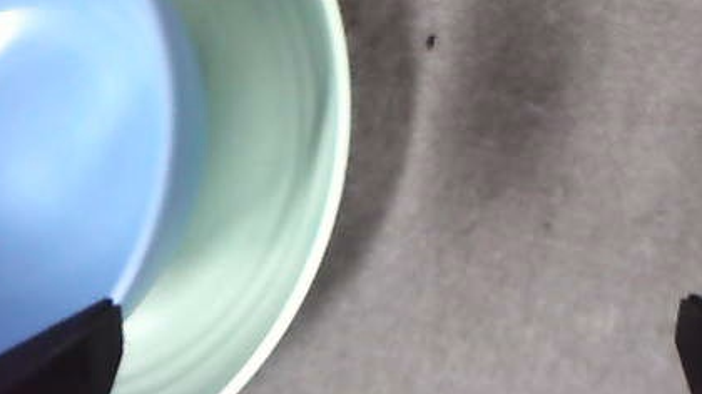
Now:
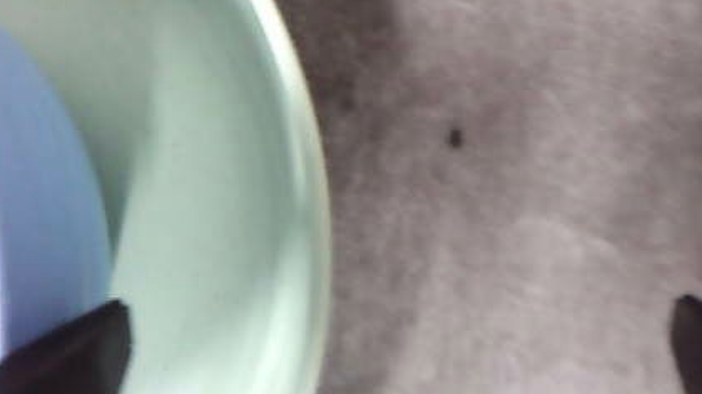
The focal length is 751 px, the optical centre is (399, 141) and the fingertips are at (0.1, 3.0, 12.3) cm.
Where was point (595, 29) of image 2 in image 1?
out of view
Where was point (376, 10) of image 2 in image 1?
out of view
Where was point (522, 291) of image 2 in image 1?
[479, 144]
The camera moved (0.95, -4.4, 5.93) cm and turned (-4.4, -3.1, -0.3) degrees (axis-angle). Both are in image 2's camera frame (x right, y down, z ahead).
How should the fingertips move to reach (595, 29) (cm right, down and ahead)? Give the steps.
Same point in image 1: out of view, so can't triangulate
Depth by eye ≈ 14.2 cm
Right of the camera = (x − centre x) × depth ÷ focal length = (595 − 399) × 14.2 ÷ 751 = 3.7 cm
Down from the camera = (y − centre y) × depth ÷ focal length = (29 − 141) × 14.2 ÷ 751 = -2.1 cm
Offset = (right, down, depth) − fingertips = (3.7, -2.1, 14.2) − (0.1, 3.0, 12.3) = (3.6, -5.1, 1.9) cm
Between the fingers? no
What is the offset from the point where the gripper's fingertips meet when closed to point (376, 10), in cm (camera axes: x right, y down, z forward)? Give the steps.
Same point in image 1: out of view, so can't triangulate
Depth by eye ≈ 15.3 cm
Right of the camera = (x − centre x) × depth ÷ focal length = (376 − 399) × 15.3 ÷ 751 = -0.5 cm
Down from the camera = (y − centre y) × depth ÷ focal length = (10 − 141) × 15.3 ÷ 751 = -2.7 cm
Offset = (right, down, depth) − fingertips = (-0.5, -2.7, 15.3) − (0.1, 3.0, 12.3) = (-0.6, -5.7, 3.0) cm
Between the fingers? no
